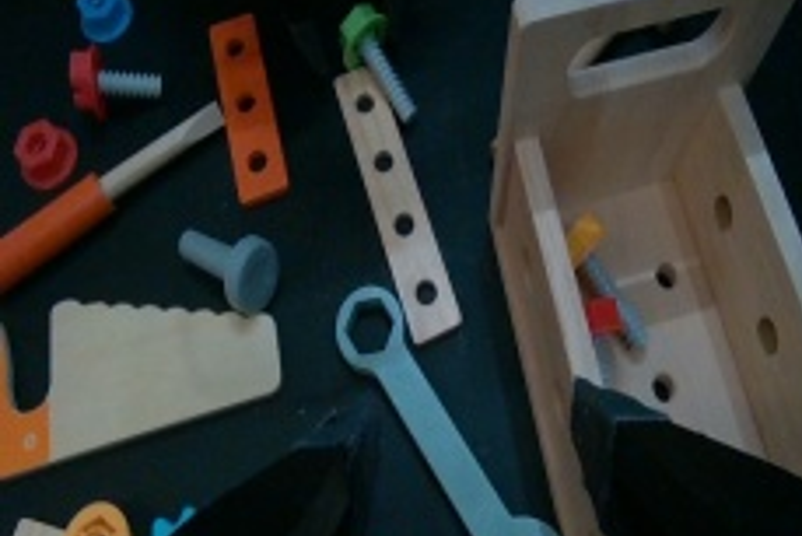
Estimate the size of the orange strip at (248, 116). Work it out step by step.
Real size ≈ 10.0 cm
Endpoints: (230, 21), (265, 197)
Apparent size = √((265 − 230)² + (197 − 21)²) = 179 px
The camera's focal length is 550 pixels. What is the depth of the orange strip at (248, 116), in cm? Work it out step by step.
Distance from the camera = focal length × real size / apparent size = 550 × 10.0 / 179 = 30.7 cm
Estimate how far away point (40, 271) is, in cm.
29.5
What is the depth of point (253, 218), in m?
0.305
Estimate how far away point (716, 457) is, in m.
0.096
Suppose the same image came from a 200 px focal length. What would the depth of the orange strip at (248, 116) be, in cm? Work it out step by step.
Distance from the camera = focal length × real size / apparent size = 200 × 10.0 / 179 = 11.2 cm
